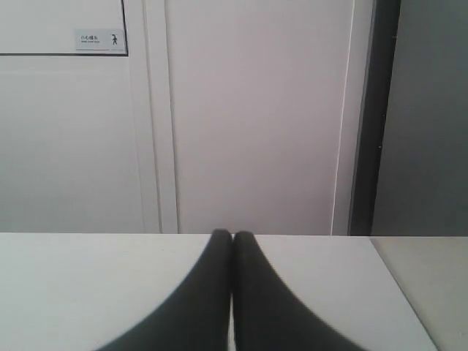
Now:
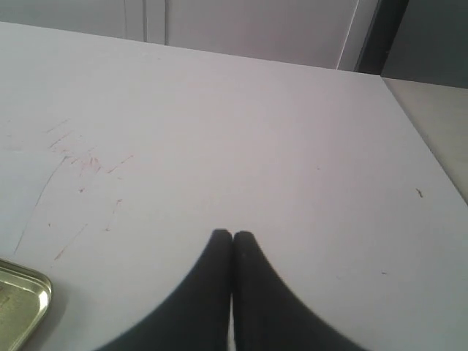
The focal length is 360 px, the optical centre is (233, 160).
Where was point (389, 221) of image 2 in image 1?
out of view
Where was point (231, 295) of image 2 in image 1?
on the gripper
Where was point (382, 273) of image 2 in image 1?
out of view
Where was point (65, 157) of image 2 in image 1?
out of view
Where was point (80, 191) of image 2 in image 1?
out of view
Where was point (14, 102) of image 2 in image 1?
[67, 330]
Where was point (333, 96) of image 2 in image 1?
[331, 274]
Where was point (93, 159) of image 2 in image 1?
out of view
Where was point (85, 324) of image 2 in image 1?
out of view
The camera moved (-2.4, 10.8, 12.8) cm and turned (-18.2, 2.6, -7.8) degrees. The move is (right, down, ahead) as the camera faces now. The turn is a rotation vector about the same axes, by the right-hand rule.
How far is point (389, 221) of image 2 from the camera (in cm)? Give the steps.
Match in image 1: out of view, so can't triangulate
Depth ≈ 35.3 cm
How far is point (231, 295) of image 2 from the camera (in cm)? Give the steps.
Match in image 1: it moves with the camera, so can't triangulate
Depth ≈ 8.6 cm
